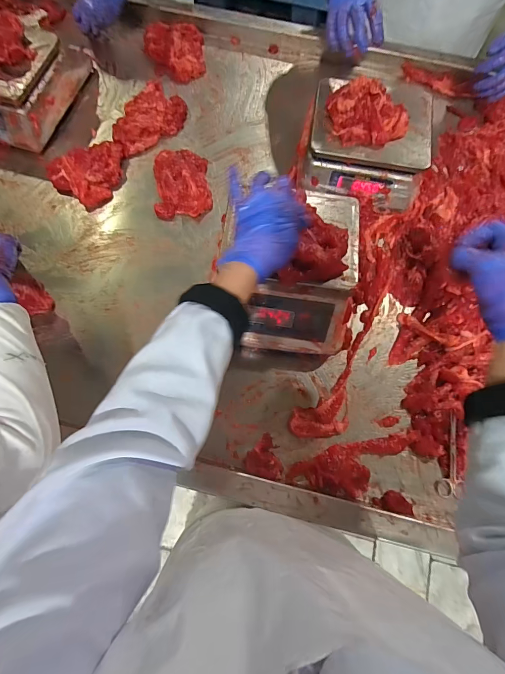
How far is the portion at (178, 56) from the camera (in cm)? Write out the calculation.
Endpoints: (144, 53), (204, 53)
Real size ≈ 14.1 cm
Size in pixels = 204 - 144 = 60 px
Focal length ≈ 350 px
Distance from the camera = focal length · real size / size in pixels = 350 · 14.1 / 60 = 82.2 cm
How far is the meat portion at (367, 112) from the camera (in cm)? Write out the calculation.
Endpoints: (326, 113), (407, 113)
Real size ≈ 14.7 cm
Size in pixels = 407 - 326 = 81 px
Distance from the camera = focal length · real size / size in pixels = 350 · 14.7 / 81 = 63.5 cm
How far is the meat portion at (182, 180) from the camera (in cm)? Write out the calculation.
Endpoints: (182, 149), (182, 216)
Real size ≈ 13.8 cm
Size in pixels = 216 - 149 = 67 px
Distance from the camera = focal length · real size / size in pixels = 350 · 13.8 / 67 = 72.1 cm
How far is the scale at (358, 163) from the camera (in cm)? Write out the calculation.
Endpoints: (395, 82), (394, 210)
Real size ≈ 25.8 cm
Size in pixels = √((395 - 394)² + (210 - 82)²) = 128 px
Distance from the camera = focal length · real size / size in pixels = 350 · 25.8 / 128 = 70.5 cm
